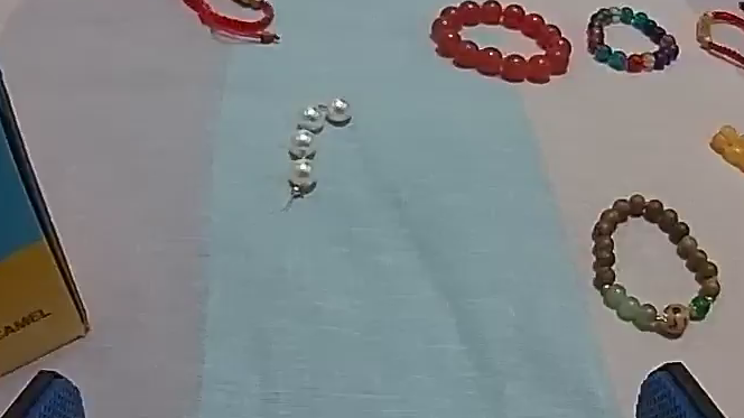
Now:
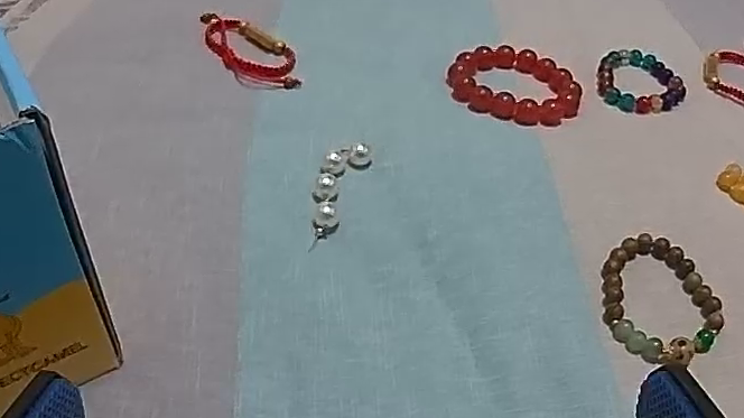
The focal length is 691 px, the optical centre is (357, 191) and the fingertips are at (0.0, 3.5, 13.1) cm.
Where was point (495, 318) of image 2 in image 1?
[473, 283]
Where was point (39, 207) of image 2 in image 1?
out of view
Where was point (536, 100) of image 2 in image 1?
[523, 56]
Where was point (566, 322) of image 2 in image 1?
[546, 288]
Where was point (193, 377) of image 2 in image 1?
[157, 347]
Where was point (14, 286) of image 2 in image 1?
out of view
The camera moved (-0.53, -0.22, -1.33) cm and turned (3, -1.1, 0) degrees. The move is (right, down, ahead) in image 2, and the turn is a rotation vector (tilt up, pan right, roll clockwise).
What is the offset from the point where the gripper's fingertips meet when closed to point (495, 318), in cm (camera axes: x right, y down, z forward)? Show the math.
In image 1: (473, 283)
Lens distortion: small
Corrected for the turn = (473, 283) rotated by (-3, 1.1, 0) degrees = (488, 320)
Parallax in x = 488 - 495 = -7 px, too small to triangulate
Depth ~ 26.9 cm
Right of the camera ~ 5.5 cm
Down from the camera ~ 5.1 cm
From the fingertips = (right, down, depth) - fingertips = (5.5, 5.1, 26.9) - (0.0, 3.5, 13.1) = (5.5, 1.6, 13.8) cm
Between the fingers? no
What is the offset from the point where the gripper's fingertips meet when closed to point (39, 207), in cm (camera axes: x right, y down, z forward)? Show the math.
In image 1: out of view, so can't triangulate
Depth ~ 18.6 cm
Right of the camera ~ -9.2 cm
Down from the camera ~ 0.5 cm
From the fingertips = (right, down, depth) - fingertips = (-9.2, 0.5, 18.6) - (0.0, 3.5, 13.1) = (-9.2, -3.0, 5.5) cm
Between the fingers? no
